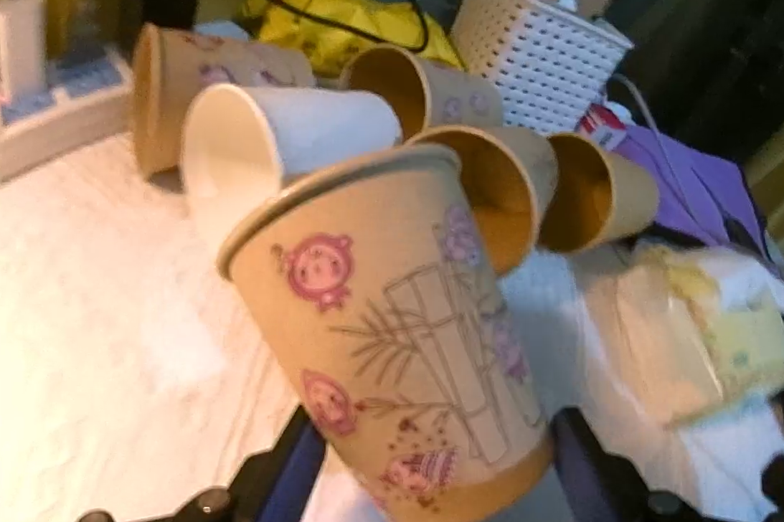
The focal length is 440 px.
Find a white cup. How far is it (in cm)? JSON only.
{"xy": [249, 140], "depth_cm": 13.4}
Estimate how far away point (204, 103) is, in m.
0.139
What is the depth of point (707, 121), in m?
0.742
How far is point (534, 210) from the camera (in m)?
0.170
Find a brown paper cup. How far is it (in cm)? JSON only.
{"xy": [364, 277], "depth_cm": 8.6}
